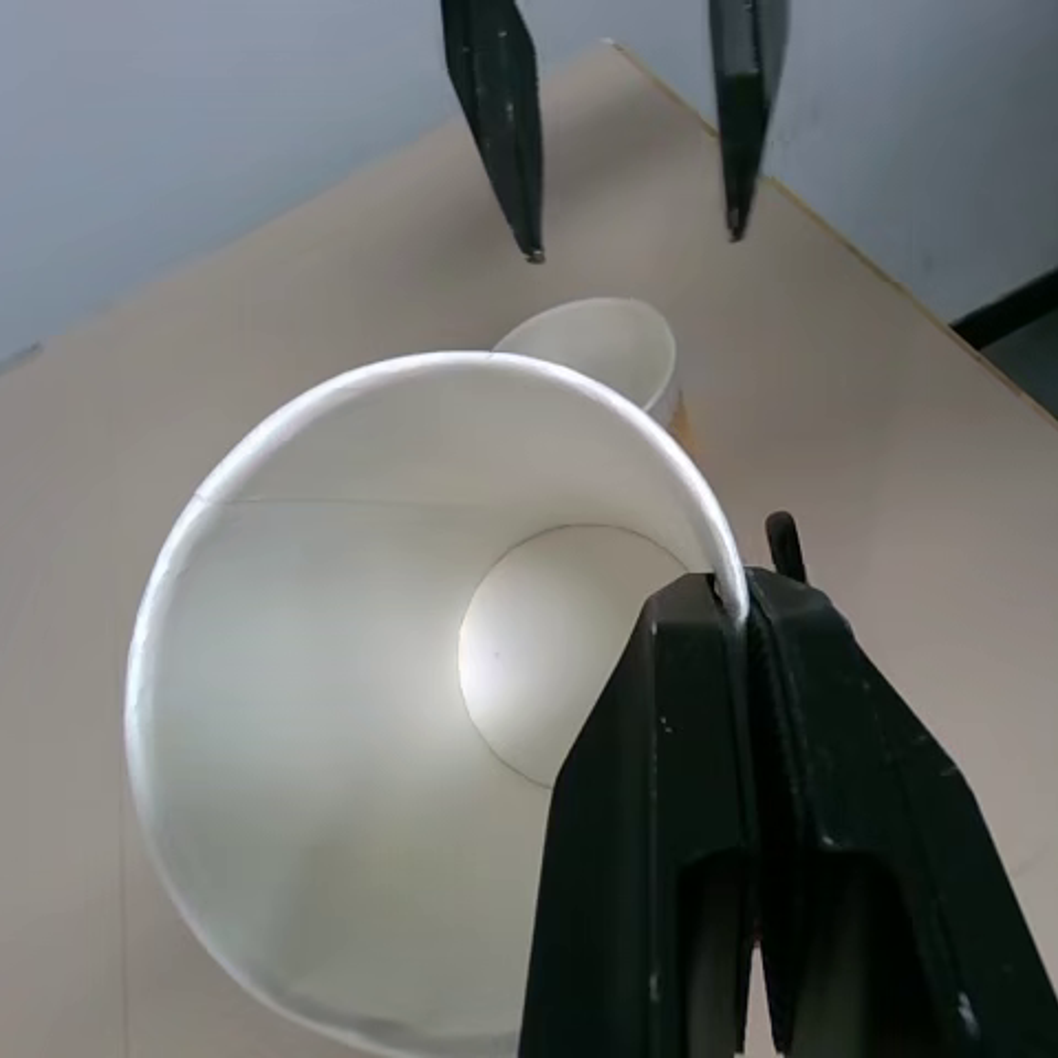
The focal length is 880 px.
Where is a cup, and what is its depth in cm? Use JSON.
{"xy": [393, 600], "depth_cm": 13.8}
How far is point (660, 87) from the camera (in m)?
0.52
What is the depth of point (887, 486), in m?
0.33
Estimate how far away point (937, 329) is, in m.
0.36
